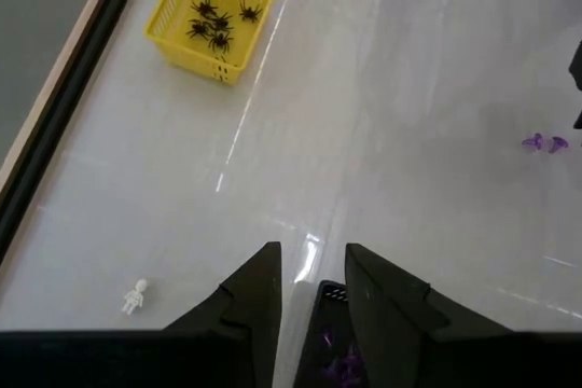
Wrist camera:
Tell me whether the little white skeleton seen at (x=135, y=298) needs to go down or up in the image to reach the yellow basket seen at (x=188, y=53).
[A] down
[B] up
B
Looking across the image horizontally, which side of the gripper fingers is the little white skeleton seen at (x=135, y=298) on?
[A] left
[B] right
A
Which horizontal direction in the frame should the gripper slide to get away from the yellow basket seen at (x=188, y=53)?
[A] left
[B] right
B
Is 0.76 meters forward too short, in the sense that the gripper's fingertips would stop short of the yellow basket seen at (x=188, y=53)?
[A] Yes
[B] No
B
